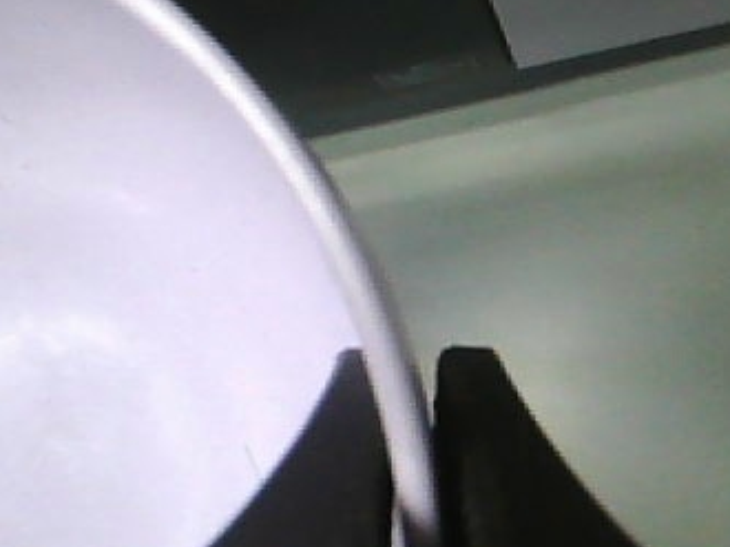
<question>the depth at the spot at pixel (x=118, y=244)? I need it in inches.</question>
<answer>Around 6.1 in.</answer>
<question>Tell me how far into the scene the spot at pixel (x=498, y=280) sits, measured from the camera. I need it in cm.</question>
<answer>Estimated at 110.4 cm.</answer>
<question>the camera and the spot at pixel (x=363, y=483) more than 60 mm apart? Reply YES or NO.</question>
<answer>YES</answer>
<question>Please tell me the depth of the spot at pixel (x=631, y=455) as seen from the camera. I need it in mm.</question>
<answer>It's roughly 1053 mm from the lens.</answer>
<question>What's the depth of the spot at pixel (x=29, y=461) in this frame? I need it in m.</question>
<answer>That's 0.171 m.</answer>
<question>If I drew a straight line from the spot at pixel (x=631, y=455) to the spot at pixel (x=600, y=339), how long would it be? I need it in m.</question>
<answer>The distance is about 0.110 m.</answer>
